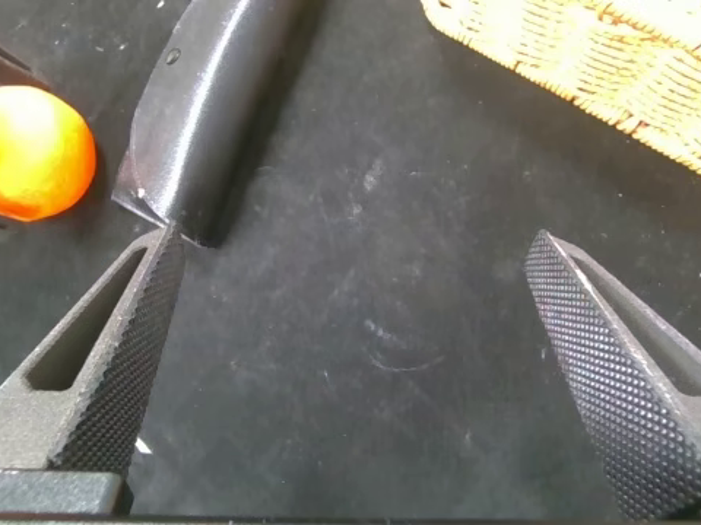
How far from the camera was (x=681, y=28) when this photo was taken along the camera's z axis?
0.165 metres

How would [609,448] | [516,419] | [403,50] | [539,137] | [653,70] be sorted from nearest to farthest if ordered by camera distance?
1. [609,448]
2. [653,70]
3. [516,419]
4. [539,137]
5. [403,50]

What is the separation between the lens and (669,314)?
0.684 ft

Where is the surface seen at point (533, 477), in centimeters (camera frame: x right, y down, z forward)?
(7.7, 9.1, 20.4)

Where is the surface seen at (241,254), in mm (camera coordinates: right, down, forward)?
(-58, -4, 251)

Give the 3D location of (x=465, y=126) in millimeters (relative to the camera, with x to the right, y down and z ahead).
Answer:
(57, -69, 244)

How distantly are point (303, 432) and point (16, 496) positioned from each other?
175mm

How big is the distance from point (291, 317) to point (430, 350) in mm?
70

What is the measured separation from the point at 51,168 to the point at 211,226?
9.2cm

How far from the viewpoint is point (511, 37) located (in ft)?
0.733

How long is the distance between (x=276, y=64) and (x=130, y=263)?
19.3cm

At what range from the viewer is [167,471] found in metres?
0.232

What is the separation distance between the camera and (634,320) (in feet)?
0.324

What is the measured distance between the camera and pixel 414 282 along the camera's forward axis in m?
0.232

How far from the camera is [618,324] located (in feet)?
0.312

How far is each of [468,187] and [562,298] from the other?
13.2cm

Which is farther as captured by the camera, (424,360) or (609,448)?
(424,360)

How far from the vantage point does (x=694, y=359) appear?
3.50 inches

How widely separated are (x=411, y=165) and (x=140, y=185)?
0.460 ft

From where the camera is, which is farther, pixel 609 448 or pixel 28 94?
pixel 28 94

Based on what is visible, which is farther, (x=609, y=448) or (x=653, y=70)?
(x=653, y=70)

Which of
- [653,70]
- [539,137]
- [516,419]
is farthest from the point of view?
[539,137]

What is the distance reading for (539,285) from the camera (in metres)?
0.126
